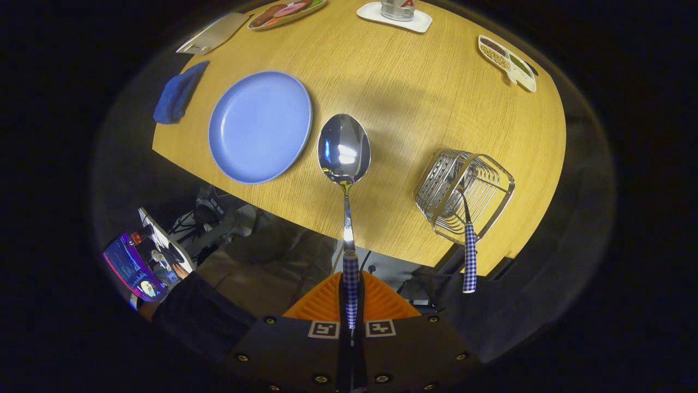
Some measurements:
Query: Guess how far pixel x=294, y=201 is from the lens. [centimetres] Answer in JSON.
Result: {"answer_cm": 28.2}
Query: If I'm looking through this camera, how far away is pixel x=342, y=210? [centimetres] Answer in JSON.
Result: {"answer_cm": 27.8}
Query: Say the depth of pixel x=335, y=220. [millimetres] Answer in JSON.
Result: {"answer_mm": 286}
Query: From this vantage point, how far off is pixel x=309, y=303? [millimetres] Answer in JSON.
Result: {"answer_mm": 90}
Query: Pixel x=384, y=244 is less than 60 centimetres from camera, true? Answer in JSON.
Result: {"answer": true}
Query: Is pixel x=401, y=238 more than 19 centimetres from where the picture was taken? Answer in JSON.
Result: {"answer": true}
